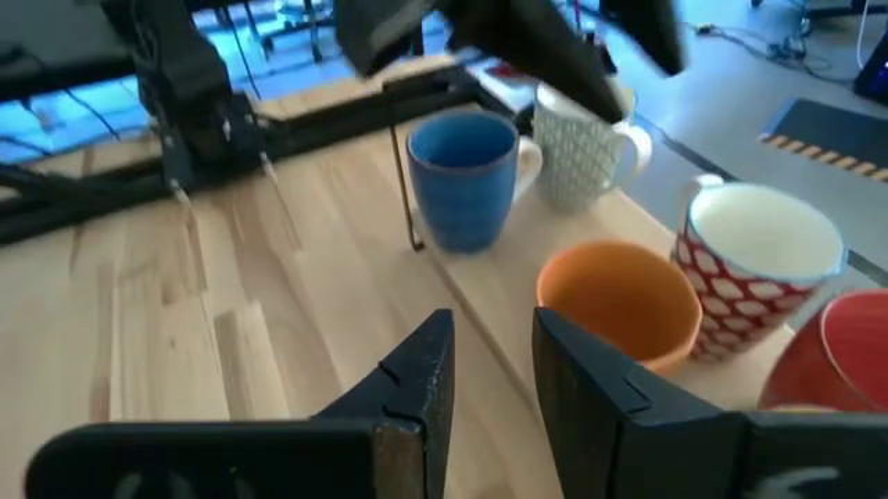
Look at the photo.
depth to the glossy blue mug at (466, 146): 38 centimetres
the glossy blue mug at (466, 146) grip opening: 10 centimetres
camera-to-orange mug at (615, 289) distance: 29 centimetres
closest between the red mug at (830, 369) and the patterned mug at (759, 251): the red mug
